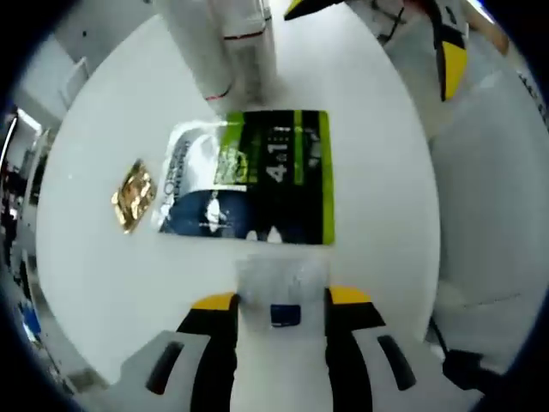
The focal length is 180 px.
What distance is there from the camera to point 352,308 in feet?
0.235

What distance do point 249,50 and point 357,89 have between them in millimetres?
130

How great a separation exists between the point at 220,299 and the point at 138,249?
0.120 metres

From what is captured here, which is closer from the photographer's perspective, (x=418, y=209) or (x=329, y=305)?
(x=329, y=305)

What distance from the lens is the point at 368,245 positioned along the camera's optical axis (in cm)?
13.0

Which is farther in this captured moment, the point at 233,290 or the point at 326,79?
the point at 326,79

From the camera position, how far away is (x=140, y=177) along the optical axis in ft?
0.511

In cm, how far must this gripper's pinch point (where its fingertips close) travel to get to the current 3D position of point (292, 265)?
1.6

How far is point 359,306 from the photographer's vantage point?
72 mm

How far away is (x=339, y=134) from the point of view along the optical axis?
150mm

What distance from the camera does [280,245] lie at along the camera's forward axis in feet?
0.439

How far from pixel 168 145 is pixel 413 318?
0.302 m

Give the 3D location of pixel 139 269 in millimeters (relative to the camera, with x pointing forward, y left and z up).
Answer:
(136, 140, -65)

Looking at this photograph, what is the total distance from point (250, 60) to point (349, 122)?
0.105m

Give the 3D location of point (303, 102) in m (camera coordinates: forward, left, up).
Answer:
(0.160, -0.024, 0.102)

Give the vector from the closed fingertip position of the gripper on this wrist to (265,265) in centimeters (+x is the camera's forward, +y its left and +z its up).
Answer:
(0.7, 0.7, 0.5)

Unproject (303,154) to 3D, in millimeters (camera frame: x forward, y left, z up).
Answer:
(146, -20, 42)

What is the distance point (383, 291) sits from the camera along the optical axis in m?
0.121

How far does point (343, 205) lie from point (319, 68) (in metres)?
0.170

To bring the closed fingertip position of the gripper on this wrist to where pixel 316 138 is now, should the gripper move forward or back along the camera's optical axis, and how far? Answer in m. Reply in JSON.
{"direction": "forward", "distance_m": 0.024}

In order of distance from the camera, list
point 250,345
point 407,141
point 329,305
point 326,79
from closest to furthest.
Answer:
point 329,305
point 250,345
point 407,141
point 326,79

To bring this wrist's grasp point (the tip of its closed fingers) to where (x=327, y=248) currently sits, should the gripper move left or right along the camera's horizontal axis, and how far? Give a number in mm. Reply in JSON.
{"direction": "right", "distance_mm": 39}

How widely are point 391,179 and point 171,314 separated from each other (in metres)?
0.236

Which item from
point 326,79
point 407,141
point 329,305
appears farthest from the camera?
point 326,79

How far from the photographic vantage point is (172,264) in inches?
5.33

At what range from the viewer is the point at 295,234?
0.133 m

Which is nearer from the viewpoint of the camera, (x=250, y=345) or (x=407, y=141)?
(x=250, y=345)
